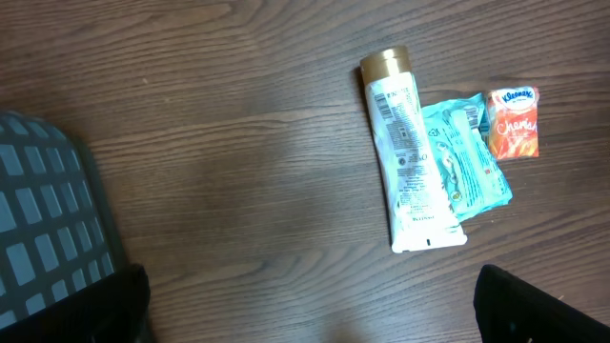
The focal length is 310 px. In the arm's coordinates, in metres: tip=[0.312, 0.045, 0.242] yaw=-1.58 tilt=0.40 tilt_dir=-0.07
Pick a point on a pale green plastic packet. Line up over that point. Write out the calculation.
Pale green plastic packet: at (477, 187)
Spot straight below the gripper: (299, 190)
Gap right in the picture ≈ 0.185 m
Gap up in the picture ≈ 0.008 m
Picture right, in the arm's axes = (cos(yaw), sin(yaw)) = (cos(-1.58), sin(-1.58)) = (-0.009, -1.000)
Picture up, in the arm's axes = (-sin(yaw), cos(yaw)) = (1.000, -0.009)
Move = gap right × picture right + gap up × picture up = 0.185 × (-0.009, -1.000) + 0.008 × (1.000, -0.009) = (0.006, -0.185) m
New position = tip + move = (0.312, 0.045) + (0.006, -0.185) = (0.318, -0.140) m
Length of the move = √(0.006² + (-0.185)²) = 0.185 m
Lined up to begin with (within 0.02 m)? 0.185 ≥ 0.02, so no
